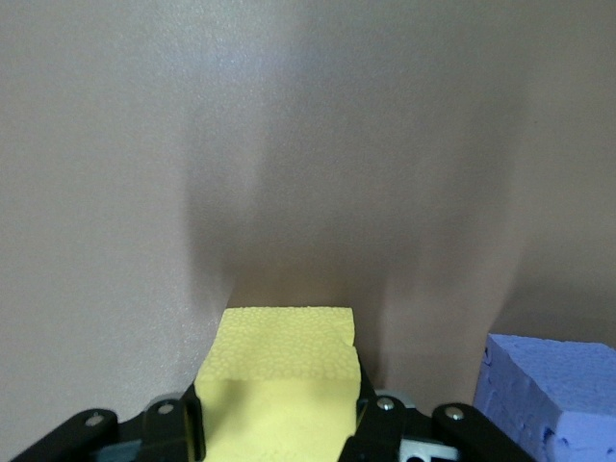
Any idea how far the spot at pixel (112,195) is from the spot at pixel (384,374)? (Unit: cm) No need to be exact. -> 15 centimetres
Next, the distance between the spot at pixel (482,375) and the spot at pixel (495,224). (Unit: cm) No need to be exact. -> 8 centimetres
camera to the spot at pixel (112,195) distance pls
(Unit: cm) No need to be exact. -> 16 centimetres
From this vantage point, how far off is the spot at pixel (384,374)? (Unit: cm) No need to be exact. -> 19 centimetres
